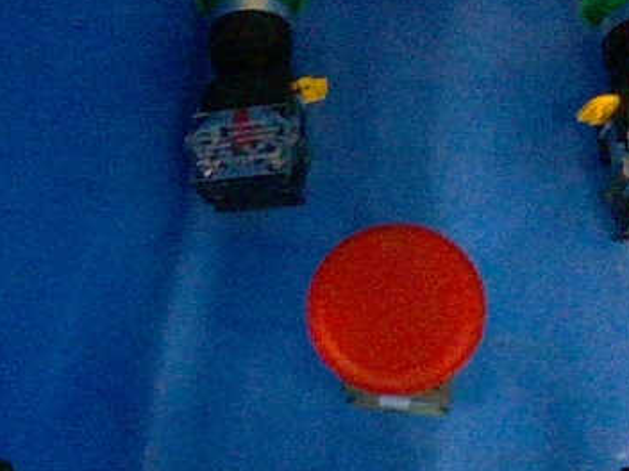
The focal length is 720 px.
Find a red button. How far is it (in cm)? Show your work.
Pixel: (397, 307)
Opposite edges: (305, 307), (485, 326)
Span in the image = √((485 − 305)² + (326 − 307)²) = 181 px
Actual span ≈ 3.8 cm
Distance from the camera = focal length × actual span / span in the image = 720 × 3.8 / 181 = 15.1 cm
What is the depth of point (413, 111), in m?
0.238
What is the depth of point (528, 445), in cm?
20.4
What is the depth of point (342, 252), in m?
0.159
